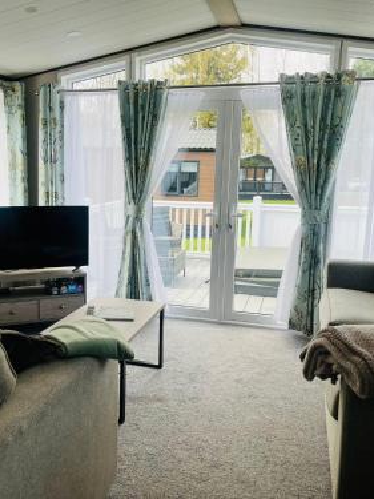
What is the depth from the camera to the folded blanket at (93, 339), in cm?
183.4
